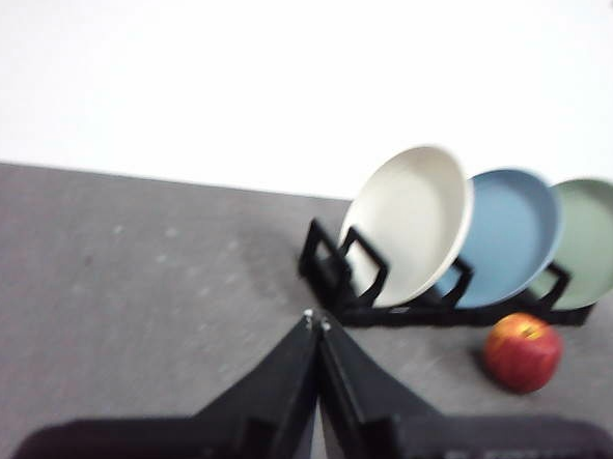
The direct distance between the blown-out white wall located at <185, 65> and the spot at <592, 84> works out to 786 mm.
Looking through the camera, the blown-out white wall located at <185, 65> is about 712 mm away.
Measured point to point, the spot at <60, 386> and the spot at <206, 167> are 488 mm apart.
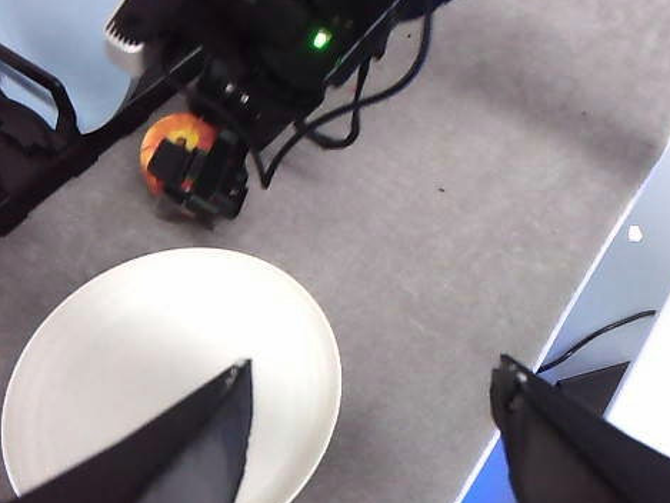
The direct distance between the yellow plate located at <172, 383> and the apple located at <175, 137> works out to 168 mm.
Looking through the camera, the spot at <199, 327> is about 451 mm away.
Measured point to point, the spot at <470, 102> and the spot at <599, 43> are 150 mm apart.
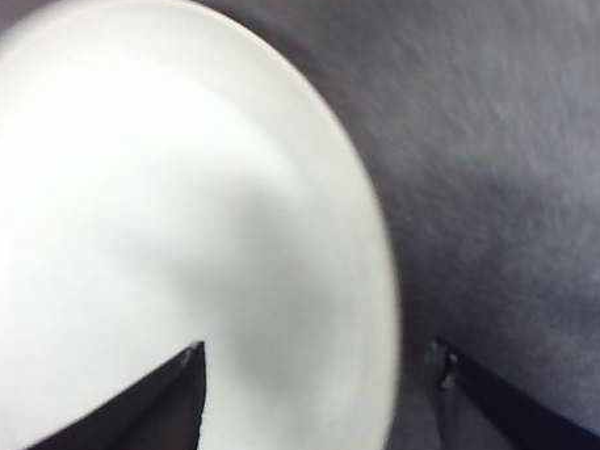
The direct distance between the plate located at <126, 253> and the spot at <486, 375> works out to 144 mm.
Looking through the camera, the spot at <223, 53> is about 173 mm away.
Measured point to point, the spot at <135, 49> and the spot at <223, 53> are 37 mm apart.
